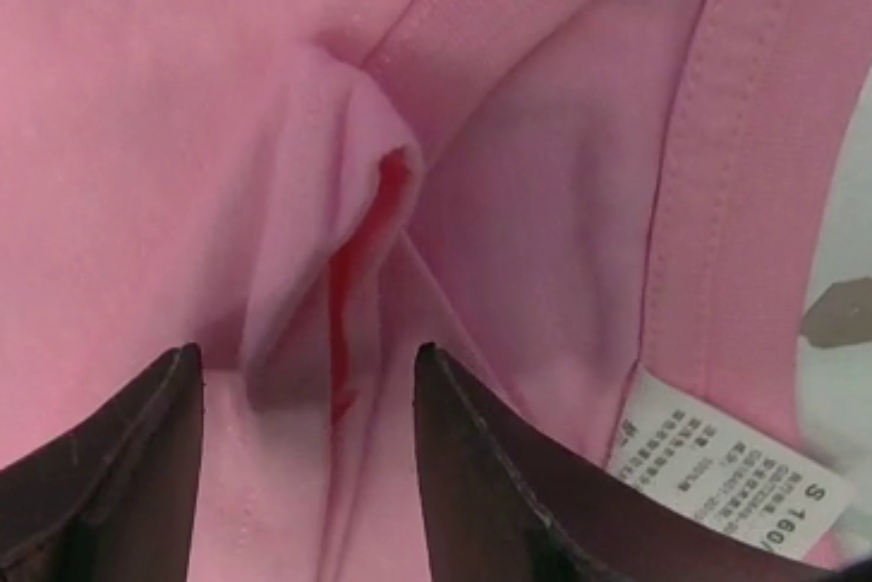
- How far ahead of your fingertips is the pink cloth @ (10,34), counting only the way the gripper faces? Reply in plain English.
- The along-axis distance from the fingertips to the pink cloth @ (10,34) works out to 3.9 cm.
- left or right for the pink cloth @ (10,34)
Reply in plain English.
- Measured against the claw, the pink cloth @ (10,34) lies left.
